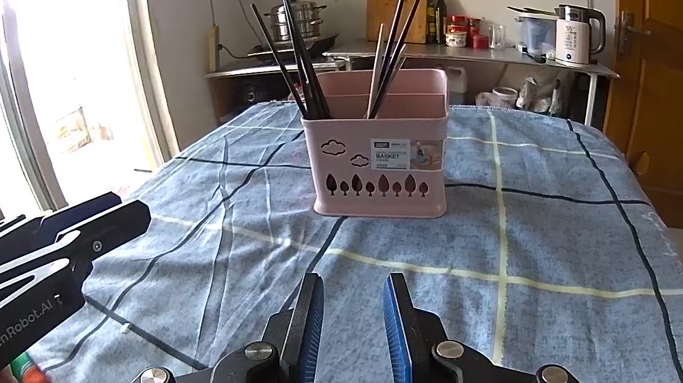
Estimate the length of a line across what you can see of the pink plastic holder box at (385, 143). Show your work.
Real span ≈ 13.9 cm
Edges: (306, 143), (445, 143)
Apparent span = 445 − 306 = 139 px
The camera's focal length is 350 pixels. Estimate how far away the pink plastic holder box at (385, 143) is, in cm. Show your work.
Distance = focal length × real span ÷ apparent span = 350 × 13.9 ÷ 139 = 35.0 cm
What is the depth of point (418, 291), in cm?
27.8
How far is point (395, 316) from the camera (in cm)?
9.6
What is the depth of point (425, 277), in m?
0.289
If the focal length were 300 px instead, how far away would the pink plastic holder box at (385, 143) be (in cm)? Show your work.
Distance = focal length × real span ÷ apparent span = 300 × 13.9 ÷ 139 = 30.0 cm
